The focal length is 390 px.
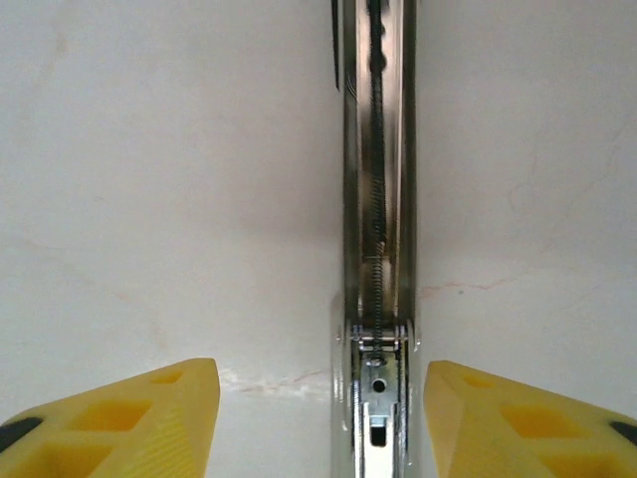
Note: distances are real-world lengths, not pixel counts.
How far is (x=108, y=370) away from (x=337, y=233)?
11.3 cm

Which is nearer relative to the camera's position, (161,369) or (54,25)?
(161,369)

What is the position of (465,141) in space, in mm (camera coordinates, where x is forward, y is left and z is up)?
(133, -51, 33)

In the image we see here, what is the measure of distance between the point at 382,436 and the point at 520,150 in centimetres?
10.5

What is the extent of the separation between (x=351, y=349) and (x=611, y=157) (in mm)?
107

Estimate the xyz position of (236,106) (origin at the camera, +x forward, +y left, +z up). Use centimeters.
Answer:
(14.1, 2.9, 4.8)

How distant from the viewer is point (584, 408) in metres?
0.07

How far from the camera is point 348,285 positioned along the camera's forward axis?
4.66 inches

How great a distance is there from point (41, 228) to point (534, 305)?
0.19 meters

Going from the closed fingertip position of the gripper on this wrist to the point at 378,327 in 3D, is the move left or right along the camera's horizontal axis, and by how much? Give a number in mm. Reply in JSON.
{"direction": "right", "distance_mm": 17}

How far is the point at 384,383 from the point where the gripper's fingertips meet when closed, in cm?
3.5

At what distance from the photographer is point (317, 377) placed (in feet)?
0.50

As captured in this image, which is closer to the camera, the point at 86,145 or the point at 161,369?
the point at 161,369

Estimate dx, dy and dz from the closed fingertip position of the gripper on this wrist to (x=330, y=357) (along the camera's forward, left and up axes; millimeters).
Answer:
(57, -4, -12)

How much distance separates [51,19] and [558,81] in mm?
181

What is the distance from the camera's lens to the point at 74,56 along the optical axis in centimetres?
14.5

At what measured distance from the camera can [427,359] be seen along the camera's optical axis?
5.78 inches

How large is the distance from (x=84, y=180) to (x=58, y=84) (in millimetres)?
37

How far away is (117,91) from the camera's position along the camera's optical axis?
0.475 feet

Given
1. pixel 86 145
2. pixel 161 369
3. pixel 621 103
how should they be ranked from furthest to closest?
1. pixel 86 145
2. pixel 621 103
3. pixel 161 369

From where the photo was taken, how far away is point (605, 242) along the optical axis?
133 millimetres

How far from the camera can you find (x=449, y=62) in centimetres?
13.0

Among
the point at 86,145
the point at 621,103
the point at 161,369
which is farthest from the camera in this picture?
the point at 86,145

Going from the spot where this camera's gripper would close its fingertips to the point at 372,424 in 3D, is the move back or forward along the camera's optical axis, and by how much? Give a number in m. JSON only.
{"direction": "forward", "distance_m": 0.030}

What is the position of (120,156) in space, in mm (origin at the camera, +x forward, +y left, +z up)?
(149, 75, 31)

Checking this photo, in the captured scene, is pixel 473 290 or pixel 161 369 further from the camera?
pixel 473 290

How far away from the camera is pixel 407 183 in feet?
0.37
